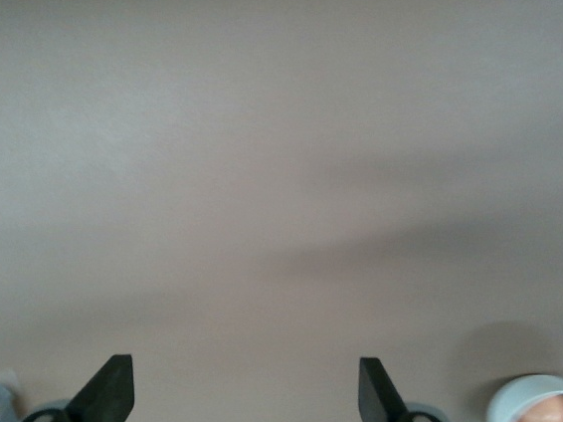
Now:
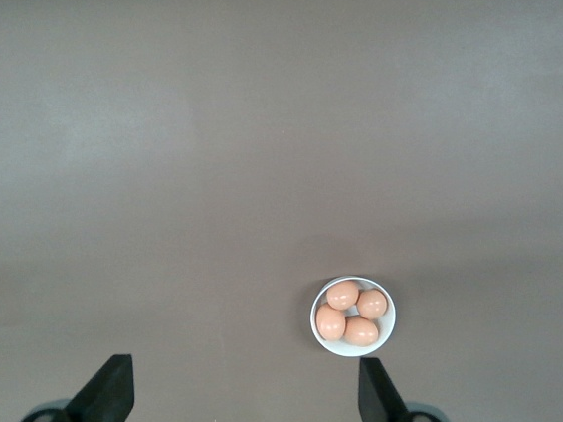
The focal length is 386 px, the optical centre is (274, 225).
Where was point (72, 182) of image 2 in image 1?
[157, 269]
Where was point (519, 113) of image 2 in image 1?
out of view
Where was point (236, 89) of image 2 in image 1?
[392, 128]
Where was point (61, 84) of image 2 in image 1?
[135, 134]
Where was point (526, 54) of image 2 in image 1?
out of view
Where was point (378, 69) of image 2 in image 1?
out of view
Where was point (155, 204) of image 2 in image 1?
[275, 293]
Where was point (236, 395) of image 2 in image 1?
out of view
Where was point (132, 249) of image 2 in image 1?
[244, 352]
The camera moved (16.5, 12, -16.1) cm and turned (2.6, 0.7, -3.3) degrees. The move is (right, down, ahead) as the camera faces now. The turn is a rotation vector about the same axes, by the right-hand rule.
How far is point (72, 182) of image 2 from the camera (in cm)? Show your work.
Same point in image 1: (157, 269)
Lens distortion: small
With the camera's turn undone = (157, 269) rotated by (-2.6, -0.7, 3.3) degrees = (148, 280)
Shift in y = 280 - 182 = 98 px
Pixels from centre = 280 - 225 = 55 px
Depth = (focal length * move down - pixels from centre * move ahead) / shift = (386 * 12 - 55 * (-16.1)) / 98 = (4632 - (-885.5)) / 98 = 5517.5 / 98 = 56.3 cm
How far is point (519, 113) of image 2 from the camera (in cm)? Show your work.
Same point in image 1: out of view, so can't triangulate
Estimated depth ≈ 52.7 cm
